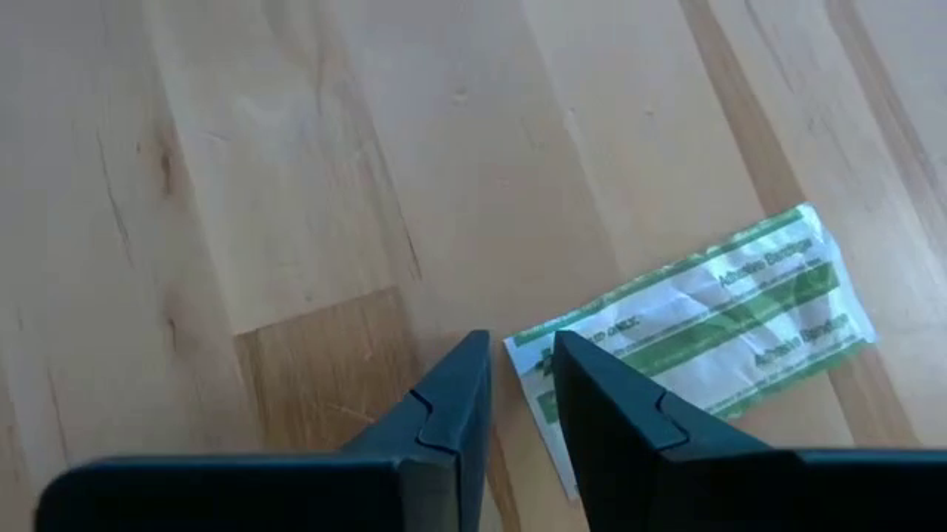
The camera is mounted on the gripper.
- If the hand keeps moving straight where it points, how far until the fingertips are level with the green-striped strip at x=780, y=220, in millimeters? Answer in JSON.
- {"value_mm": 26}
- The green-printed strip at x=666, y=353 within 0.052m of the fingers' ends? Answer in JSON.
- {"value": true}
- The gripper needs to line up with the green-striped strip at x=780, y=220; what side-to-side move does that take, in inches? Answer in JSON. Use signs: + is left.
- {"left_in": -2.7}
